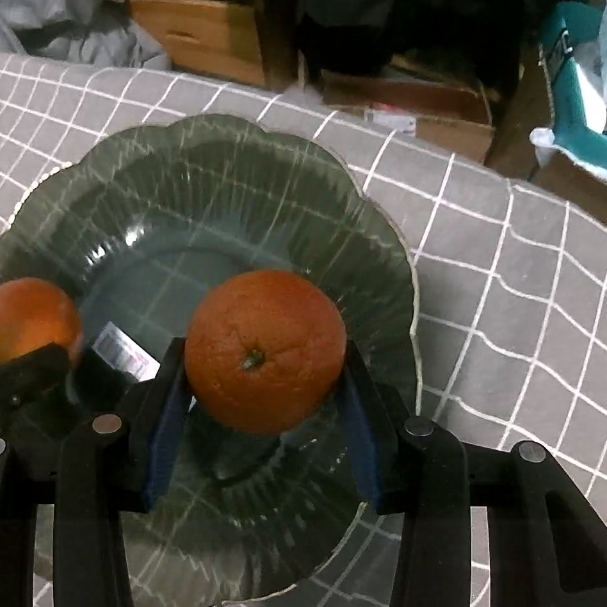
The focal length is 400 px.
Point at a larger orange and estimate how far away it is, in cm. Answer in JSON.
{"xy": [266, 339], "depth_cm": 9.0}
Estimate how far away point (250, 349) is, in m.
0.089
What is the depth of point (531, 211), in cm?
18.3
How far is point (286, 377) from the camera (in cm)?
8.8
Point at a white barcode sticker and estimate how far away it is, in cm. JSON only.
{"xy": [113, 345], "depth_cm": 21.1}
